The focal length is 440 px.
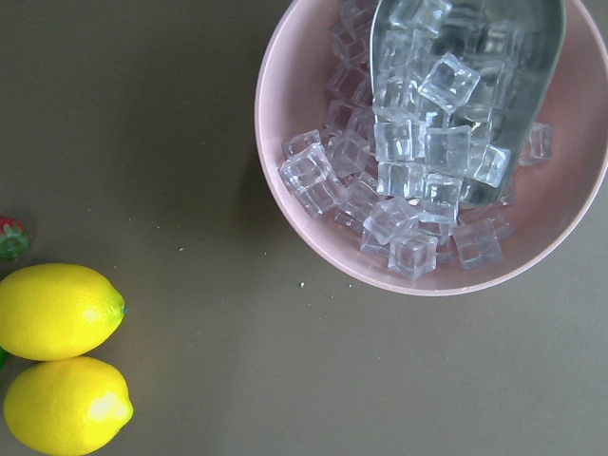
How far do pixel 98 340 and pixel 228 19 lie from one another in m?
0.253

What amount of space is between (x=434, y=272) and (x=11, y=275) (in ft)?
0.924

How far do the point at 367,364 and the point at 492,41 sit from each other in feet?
0.789

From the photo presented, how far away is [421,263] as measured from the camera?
0.867ft

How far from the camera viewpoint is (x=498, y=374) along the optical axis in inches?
13.53

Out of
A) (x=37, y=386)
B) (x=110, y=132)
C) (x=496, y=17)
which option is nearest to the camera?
(x=496, y=17)

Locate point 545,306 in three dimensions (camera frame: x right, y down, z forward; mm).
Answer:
(187, 62, 341)

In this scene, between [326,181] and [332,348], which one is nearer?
[326,181]

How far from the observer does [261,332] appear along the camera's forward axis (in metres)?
0.344

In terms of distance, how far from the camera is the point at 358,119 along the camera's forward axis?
0.283 metres

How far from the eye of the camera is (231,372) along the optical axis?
346 millimetres

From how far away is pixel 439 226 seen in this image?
26.5cm

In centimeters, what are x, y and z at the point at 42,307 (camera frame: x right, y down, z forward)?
(-17.3, 5.3, 28.8)

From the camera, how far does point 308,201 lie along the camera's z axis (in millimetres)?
278

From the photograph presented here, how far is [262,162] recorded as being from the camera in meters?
0.240

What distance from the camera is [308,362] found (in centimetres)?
34.5

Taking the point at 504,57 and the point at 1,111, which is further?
the point at 1,111

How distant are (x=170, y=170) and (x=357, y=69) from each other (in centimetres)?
15.8

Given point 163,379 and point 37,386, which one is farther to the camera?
point 163,379

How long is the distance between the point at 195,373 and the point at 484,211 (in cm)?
24.6

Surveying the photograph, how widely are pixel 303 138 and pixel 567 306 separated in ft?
0.802

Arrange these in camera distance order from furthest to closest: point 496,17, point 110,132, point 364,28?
point 110,132 > point 364,28 > point 496,17

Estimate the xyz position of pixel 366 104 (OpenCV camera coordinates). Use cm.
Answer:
(4.0, -8.0, 28.9)
